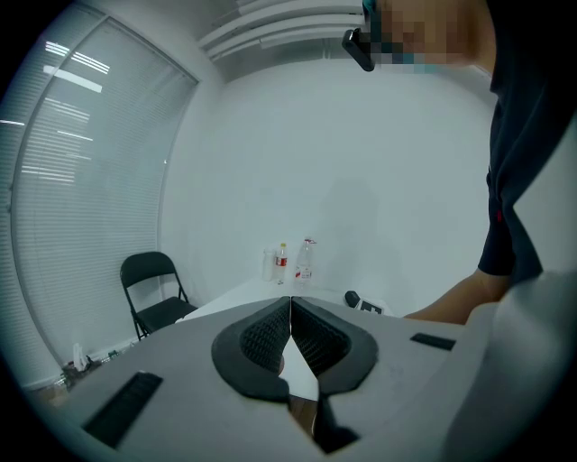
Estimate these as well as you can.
[INFO] the point at (x=204, y=191) vs the point at (x=260, y=262) depth delta: 0.155 metres
[INFO] which nearer the point at (x=231, y=220) vs the point at (x=352, y=209): the point at (x=352, y=209)
[INFO] the point at (x=357, y=183) camera depth: 0.691 metres
[INFO] straight-line distance the point at (x=260, y=262) to the point at (x=377, y=223): 0.732 metres
[INFO] the point at (x=256, y=223) depth: 0.857 metres
[INFO] distance the point at (x=204, y=191) to the point at (x=352, y=209): 1.119 metres
